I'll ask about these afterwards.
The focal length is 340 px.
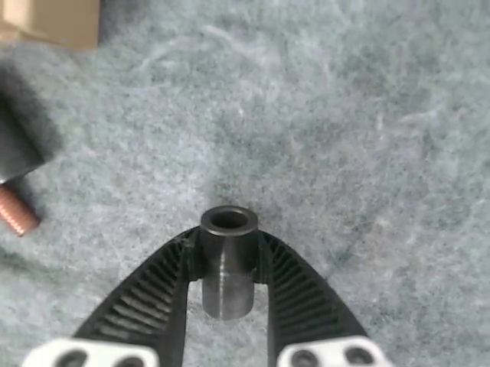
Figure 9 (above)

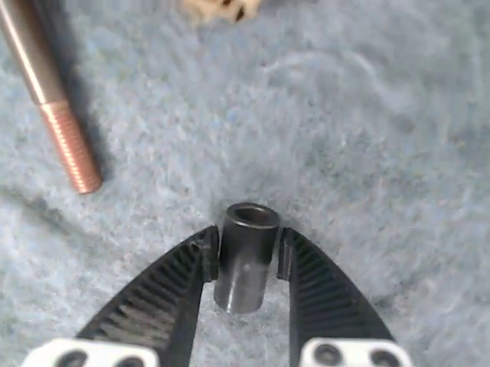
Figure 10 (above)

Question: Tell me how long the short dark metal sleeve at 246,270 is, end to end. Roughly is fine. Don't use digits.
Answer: Four centimetres

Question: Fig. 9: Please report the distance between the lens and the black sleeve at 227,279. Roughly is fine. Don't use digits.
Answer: Eleven centimetres

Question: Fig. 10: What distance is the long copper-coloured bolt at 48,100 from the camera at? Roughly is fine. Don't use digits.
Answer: Ten centimetres

